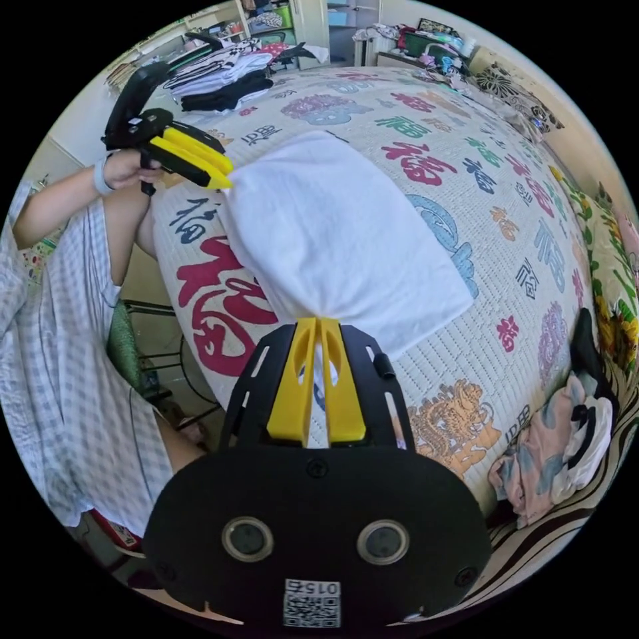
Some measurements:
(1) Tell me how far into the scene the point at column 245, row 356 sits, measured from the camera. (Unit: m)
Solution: That's 0.197 meters.
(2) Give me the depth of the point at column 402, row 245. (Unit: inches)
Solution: About 7.7 inches.
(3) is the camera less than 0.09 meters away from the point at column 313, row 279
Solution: no
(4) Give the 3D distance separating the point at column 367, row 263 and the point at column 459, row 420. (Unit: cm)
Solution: Approximately 22.1 centimeters.
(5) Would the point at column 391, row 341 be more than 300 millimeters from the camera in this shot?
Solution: no
